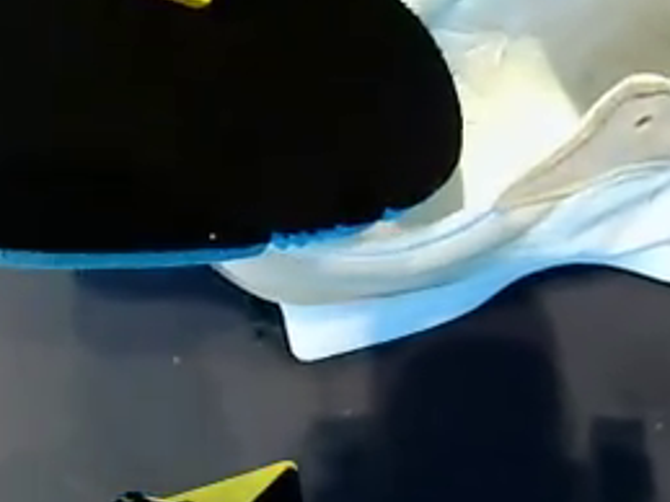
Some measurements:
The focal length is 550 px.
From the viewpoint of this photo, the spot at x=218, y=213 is 0.08 m away.
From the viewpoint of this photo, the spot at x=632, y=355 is 0.18 m away.
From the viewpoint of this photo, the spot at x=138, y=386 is 0.23 m away.
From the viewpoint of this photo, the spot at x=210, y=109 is 0.08 m away.
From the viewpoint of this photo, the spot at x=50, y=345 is 0.25 m away.
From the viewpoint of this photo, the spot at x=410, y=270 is 0.13 m away.
